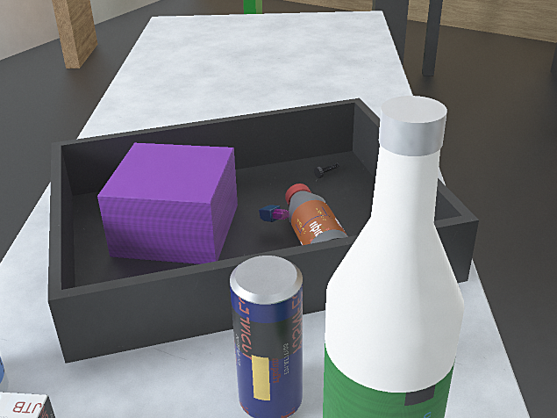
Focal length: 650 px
Find the depth of the point at (x=546, y=406). Answer: Looks like 162.7 centimetres.
What is the distance between the camera and the can at (x=267, y=335)? Answer: Roughly 46.5 centimetres.
How far does the point at (x=133, y=199) sit from the can at (x=267, y=335)? Answer: I get 25.6 centimetres.
How far is the box at (x=170, y=203) from me, looking through this camera? Answer: Close to 65.0 centimetres.
Can you estimate how far the point at (x=332, y=126) is from the box at (x=170, y=203)? Answer: That's roughly 29.8 centimetres.
In this picture, how far from the camera is the point at (x=9, y=231)? Answer: Approximately 229.1 centimetres.
